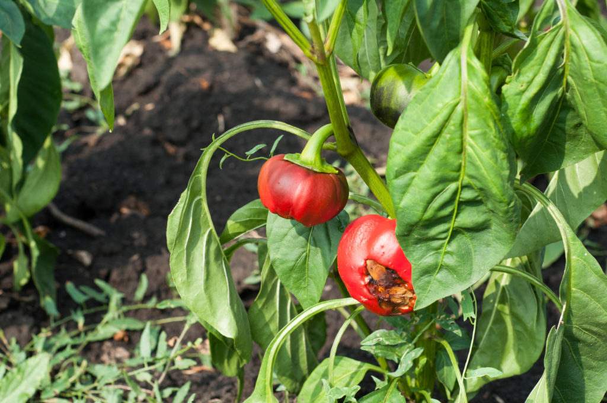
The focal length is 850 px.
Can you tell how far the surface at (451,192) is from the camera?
The surface at (451,192) sits about 17.4 inches away.
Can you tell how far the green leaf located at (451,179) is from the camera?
The green leaf located at (451,179) sits about 17.3 inches away.
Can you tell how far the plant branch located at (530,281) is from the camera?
The plant branch located at (530,281) sits about 20.9 inches away.
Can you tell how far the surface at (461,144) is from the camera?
The surface at (461,144) sits about 17.0 inches away.
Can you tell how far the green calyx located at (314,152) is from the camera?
The green calyx located at (314,152) sits about 20.0 inches away.
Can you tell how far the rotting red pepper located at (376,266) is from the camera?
The rotting red pepper located at (376,266) sits about 19.7 inches away.
